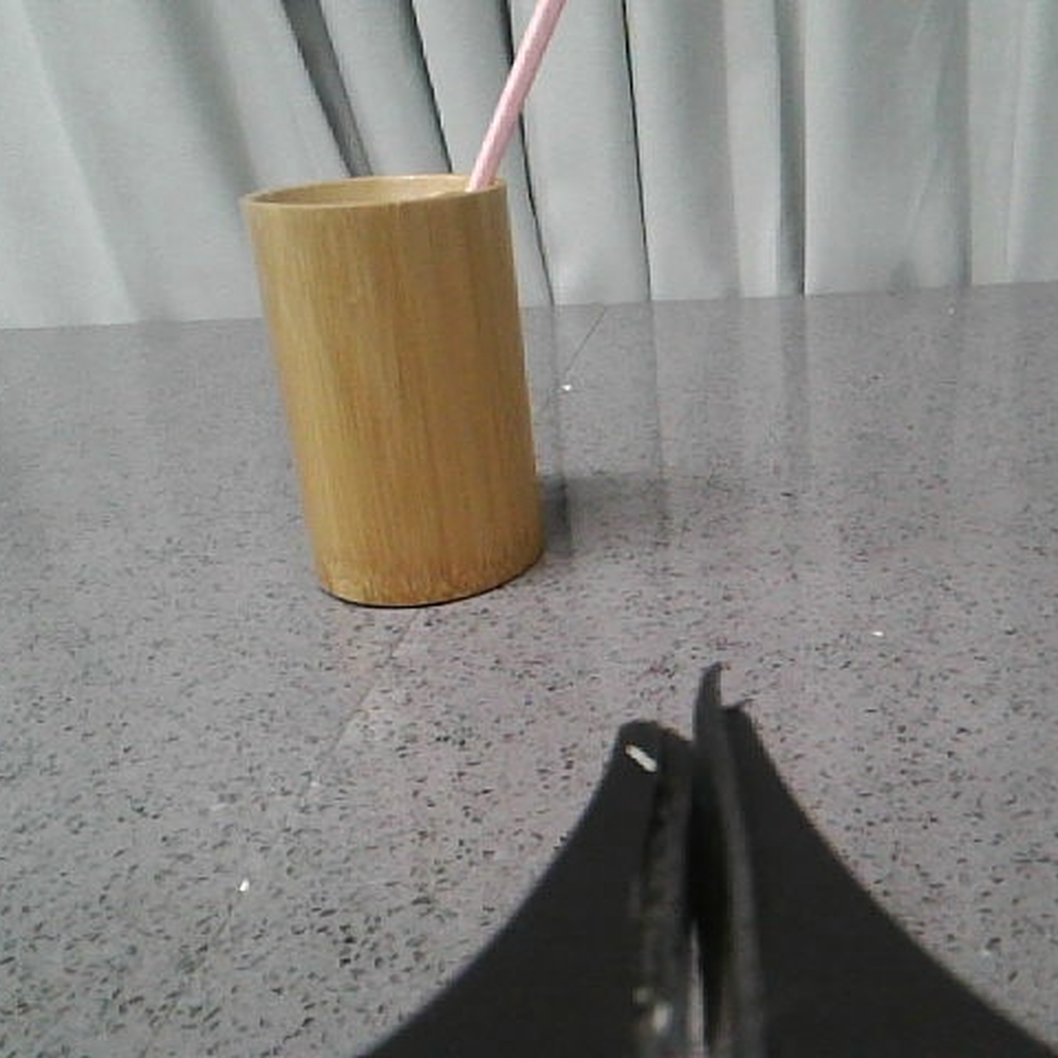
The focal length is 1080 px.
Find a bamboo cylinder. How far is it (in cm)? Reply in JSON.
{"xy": [400, 389], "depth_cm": 33.1}
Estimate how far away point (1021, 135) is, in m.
0.690
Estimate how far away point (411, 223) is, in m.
0.316
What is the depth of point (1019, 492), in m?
0.416
